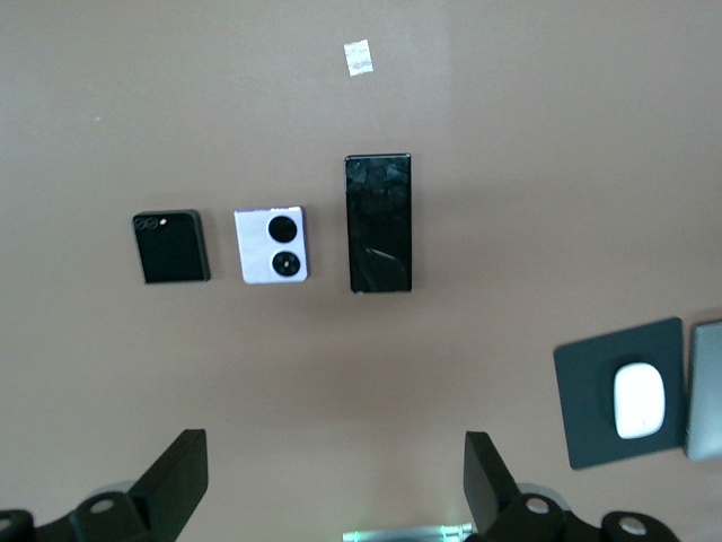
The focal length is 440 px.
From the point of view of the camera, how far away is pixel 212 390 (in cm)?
56.9

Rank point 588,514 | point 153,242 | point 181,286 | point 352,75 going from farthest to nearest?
point 588,514 → point 181,286 → point 153,242 → point 352,75

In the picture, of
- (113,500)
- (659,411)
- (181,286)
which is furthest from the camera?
(659,411)

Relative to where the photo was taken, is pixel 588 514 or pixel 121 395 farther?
pixel 588 514

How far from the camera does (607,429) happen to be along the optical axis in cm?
59.0

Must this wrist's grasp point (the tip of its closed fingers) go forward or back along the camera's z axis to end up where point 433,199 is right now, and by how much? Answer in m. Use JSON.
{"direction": "forward", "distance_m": 0.325}

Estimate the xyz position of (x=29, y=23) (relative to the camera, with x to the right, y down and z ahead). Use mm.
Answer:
(-328, -247, 427)

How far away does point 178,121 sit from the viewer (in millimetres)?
460

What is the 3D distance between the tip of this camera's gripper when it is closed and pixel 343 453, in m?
0.476

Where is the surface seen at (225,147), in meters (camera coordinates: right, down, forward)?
(-0.150, -0.139, 0.470)

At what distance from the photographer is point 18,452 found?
59.9 centimetres

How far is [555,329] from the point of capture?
0.541 meters

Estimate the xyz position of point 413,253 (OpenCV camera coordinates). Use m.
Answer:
(0.057, -0.026, 0.510)

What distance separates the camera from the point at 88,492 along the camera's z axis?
0.624 metres

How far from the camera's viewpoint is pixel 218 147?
47.0cm

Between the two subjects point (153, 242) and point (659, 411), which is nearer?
point (153, 242)

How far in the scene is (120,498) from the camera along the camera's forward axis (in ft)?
0.360

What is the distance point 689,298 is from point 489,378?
26.0 cm

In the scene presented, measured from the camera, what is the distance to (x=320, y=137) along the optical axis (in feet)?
1.535

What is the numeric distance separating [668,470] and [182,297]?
704 millimetres

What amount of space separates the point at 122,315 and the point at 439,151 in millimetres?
424

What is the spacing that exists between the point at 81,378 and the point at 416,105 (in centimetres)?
53.4

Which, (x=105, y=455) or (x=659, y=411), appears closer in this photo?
(x=659, y=411)

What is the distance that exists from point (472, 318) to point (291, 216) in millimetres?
249

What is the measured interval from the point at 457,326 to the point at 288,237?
232mm

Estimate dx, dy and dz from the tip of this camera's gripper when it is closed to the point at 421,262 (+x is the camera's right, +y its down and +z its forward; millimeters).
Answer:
(77, -78, 349)

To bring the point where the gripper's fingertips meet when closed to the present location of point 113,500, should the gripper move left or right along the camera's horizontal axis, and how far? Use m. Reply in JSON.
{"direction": "left", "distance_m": 0.052}
